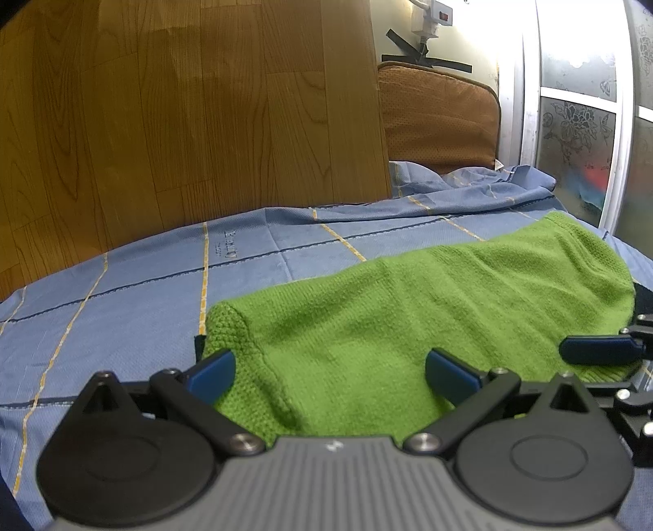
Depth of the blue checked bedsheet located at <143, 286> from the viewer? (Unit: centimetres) 27.5 centimeters
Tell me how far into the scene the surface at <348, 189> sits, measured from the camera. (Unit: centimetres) 46.3 centimeters
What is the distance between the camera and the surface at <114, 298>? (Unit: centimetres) 25.7 centimeters
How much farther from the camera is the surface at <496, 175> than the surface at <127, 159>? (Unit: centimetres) 19.0 centimeters
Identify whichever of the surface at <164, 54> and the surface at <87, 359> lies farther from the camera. the surface at <164, 54>
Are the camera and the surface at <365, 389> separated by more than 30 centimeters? no
